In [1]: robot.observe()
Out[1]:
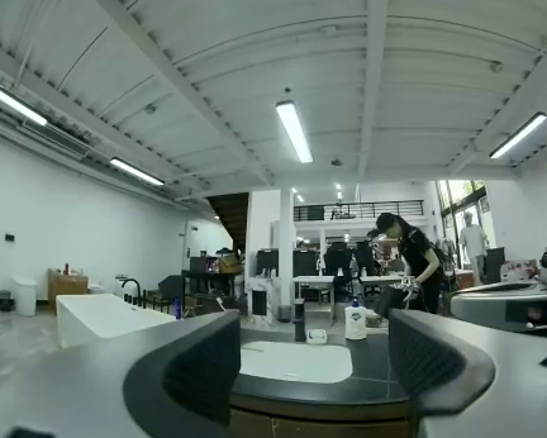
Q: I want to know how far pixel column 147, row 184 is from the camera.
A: 4.74 m.
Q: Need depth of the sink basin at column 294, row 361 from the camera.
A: 0.62 m.
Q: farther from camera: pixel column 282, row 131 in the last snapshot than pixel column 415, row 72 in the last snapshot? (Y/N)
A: Y.
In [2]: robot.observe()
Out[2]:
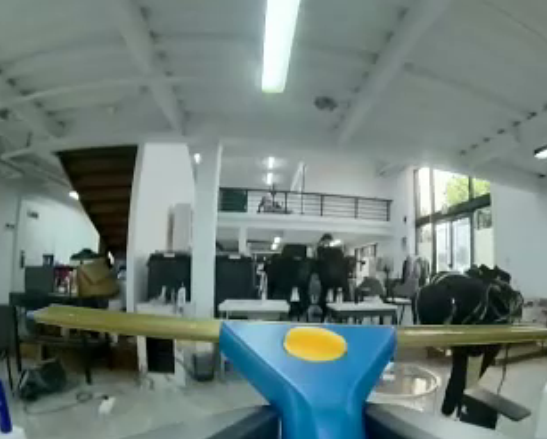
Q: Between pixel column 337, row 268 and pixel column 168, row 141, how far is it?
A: 2.69 m.
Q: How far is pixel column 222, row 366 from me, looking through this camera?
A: 2.70 m.
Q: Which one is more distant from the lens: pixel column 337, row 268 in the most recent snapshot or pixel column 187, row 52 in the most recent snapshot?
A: Pixel column 337, row 268 in the most recent snapshot.
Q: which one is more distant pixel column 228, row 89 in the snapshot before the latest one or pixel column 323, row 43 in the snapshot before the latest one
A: Pixel column 228, row 89 in the snapshot before the latest one.
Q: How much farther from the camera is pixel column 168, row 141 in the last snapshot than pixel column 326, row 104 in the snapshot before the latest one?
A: 1.30 m.
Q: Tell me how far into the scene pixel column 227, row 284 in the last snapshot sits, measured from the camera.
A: 3.32 m.
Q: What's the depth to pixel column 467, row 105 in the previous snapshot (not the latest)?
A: 1.49 m.
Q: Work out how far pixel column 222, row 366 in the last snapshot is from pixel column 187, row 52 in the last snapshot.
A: 3.13 m.
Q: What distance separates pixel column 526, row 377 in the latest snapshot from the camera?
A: 2.04 m.
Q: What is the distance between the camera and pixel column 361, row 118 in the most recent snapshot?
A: 2.88 m.
